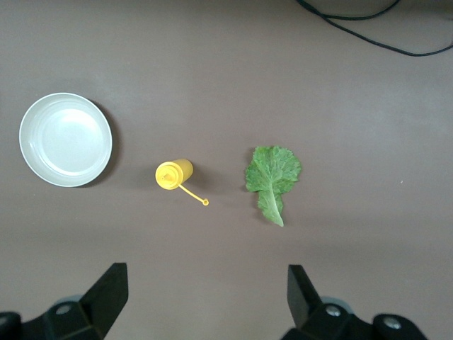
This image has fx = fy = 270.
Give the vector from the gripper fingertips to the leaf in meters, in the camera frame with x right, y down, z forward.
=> (0.109, -0.063, 0.423)
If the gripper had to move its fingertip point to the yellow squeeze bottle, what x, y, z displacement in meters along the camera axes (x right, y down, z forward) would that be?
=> (-0.082, -0.055, 0.292)
